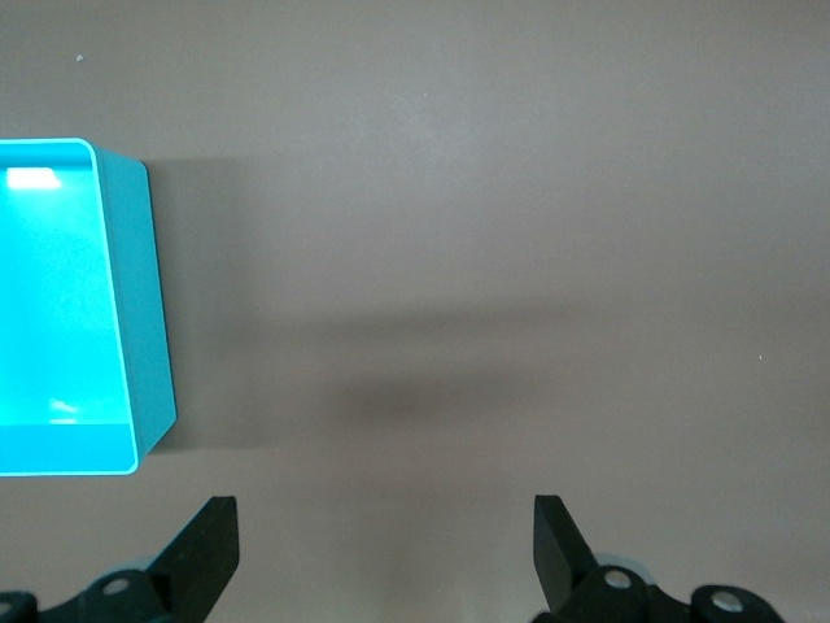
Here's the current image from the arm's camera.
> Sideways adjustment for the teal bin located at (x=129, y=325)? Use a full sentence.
Laterally, the teal bin located at (x=129, y=325) lies away from the gripper tips by 27 cm to the left.
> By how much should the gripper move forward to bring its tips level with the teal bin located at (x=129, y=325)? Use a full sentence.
The approach-axis offset between the TCP and the teal bin located at (x=129, y=325) is 33 cm.
